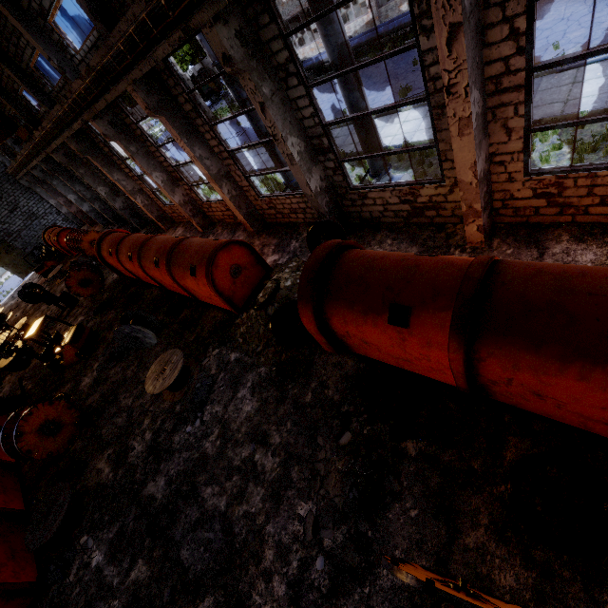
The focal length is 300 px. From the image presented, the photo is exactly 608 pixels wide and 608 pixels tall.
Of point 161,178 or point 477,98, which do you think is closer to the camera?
point 477,98

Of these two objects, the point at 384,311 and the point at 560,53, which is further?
the point at 560,53

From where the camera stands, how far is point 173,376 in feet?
30.7

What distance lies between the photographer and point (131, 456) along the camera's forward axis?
9.34 m

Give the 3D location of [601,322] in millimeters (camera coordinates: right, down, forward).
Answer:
(3630, 226, 3705)

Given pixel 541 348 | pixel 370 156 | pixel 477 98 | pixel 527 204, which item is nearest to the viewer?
pixel 541 348

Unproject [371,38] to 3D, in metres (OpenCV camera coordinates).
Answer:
(4.70, -18.36, 21.02)

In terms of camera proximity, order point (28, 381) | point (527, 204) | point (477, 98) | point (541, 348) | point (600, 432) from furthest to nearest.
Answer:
point (28, 381), point (527, 204), point (477, 98), point (600, 432), point (541, 348)

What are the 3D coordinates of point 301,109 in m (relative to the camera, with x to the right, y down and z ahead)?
(-0.06, -5.11, 7.99)

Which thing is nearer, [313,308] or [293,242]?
[313,308]

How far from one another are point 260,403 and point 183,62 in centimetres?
7522

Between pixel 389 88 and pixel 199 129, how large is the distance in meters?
12.2

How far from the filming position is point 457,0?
4.28m

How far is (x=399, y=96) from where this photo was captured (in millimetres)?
15695

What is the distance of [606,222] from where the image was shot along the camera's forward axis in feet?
21.1

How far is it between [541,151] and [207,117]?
10.6m

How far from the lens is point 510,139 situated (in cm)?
608

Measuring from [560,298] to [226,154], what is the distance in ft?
35.9

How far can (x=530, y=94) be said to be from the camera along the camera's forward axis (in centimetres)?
538

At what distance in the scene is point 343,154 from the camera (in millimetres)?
14750

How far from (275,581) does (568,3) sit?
23.3 m

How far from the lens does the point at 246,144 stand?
1030cm

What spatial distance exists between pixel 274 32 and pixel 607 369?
8619 mm
